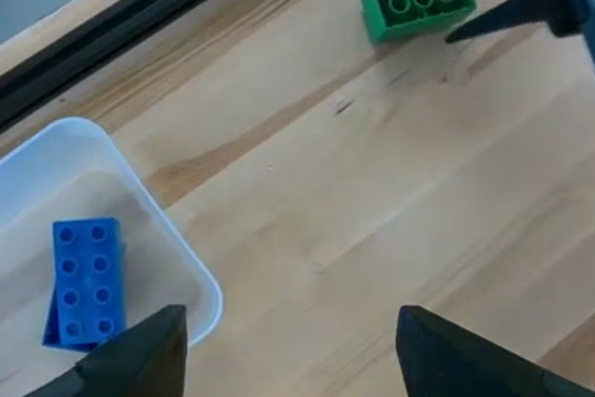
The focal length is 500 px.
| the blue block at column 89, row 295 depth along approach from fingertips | 132 mm |
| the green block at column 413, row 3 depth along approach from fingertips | 240 mm |
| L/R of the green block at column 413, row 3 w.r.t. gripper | right |
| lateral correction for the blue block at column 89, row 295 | left |
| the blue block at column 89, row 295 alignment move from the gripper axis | left: 96 mm / down: 56 mm |
